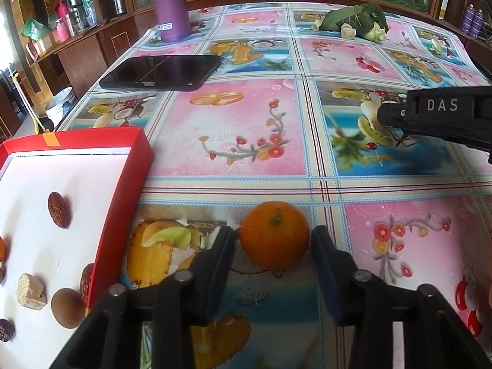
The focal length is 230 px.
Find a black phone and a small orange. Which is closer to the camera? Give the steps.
Black phone: at (162, 73), depth ≈ 23.6 cm
Small orange: at (274, 234), depth ≈ 10.4 cm
Comparison: 10.4 < 23.6
Closer: small orange
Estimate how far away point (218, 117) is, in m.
0.196
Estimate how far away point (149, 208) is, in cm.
13.9
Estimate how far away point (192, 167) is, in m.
0.161
